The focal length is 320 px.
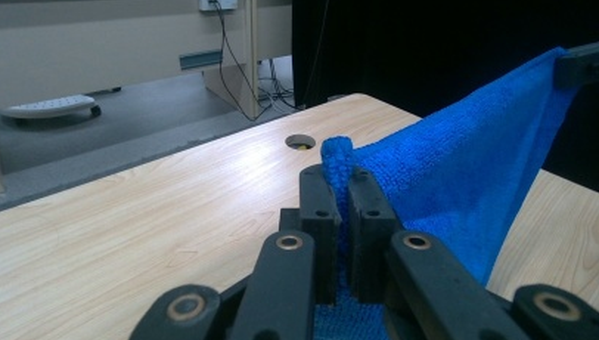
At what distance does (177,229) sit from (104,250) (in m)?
0.073

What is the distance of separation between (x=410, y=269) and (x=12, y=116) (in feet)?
6.716

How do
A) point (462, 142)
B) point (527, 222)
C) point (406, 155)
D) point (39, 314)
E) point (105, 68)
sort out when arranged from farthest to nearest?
point (105, 68), point (527, 222), point (39, 314), point (462, 142), point (406, 155)

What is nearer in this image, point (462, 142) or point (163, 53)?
point (462, 142)

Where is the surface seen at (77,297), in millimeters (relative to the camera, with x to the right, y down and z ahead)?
(-197, 113, 280)

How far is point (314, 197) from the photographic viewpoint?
86mm

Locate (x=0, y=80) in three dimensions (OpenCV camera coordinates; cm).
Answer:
(-102.3, -30.6, 109.5)

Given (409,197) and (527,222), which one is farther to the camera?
(527,222)

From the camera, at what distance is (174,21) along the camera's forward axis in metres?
1.370

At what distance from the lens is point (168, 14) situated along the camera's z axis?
1342 mm

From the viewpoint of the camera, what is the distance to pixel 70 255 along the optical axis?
1.040 feet

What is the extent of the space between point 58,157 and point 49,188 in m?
0.220

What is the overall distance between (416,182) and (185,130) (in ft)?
5.546

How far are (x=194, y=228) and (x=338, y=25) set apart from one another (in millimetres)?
1361

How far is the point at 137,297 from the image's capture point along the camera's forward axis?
28.5 cm

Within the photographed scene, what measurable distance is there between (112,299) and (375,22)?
1.423 m

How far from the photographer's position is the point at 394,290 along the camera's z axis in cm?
7.0

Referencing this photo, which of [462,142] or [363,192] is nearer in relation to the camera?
[363,192]

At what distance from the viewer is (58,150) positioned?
146.2cm

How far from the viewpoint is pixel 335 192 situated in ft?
0.307

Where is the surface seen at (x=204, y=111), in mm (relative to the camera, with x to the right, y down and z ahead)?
(-552, -338, 1862)

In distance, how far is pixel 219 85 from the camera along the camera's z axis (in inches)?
79.03

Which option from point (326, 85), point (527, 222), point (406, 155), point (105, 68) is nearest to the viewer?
point (406, 155)
